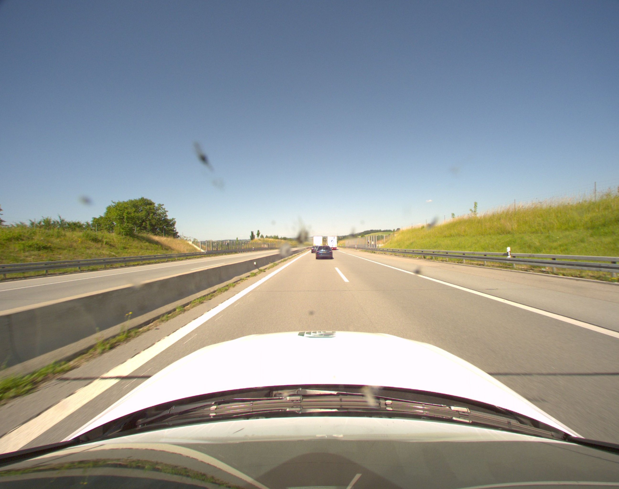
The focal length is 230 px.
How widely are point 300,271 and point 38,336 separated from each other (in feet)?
34.8

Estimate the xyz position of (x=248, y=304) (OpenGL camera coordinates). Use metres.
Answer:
(-1.73, -1.58, -6.09)

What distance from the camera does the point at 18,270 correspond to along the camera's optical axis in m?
13.4

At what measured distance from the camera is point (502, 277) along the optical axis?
10017mm

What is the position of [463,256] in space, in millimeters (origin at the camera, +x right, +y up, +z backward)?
(10456, -949, -16202)

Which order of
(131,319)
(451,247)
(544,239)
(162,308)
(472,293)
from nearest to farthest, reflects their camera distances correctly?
(131,319)
(162,308)
(472,293)
(544,239)
(451,247)

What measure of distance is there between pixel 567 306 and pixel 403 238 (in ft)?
110

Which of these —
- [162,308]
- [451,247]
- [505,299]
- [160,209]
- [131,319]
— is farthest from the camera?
[160,209]

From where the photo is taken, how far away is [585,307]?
17.2ft

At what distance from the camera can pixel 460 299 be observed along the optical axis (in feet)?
20.3

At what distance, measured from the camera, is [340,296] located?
674 centimetres

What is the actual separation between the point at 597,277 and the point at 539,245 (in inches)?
197

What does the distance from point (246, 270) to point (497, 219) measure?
68.8ft

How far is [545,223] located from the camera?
48.5 feet

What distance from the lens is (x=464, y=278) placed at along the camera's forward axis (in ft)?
32.4

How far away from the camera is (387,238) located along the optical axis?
4767cm

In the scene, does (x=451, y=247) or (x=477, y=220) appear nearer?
(x=451, y=247)

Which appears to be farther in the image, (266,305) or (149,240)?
(149,240)

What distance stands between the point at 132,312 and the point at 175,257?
91.6 feet

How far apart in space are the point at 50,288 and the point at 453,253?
2502 centimetres

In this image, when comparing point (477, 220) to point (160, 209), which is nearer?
point (477, 220)

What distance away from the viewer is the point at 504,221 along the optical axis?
57.3 feet

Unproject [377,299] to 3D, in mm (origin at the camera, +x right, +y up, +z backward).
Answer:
(1741, -1516, -6366)
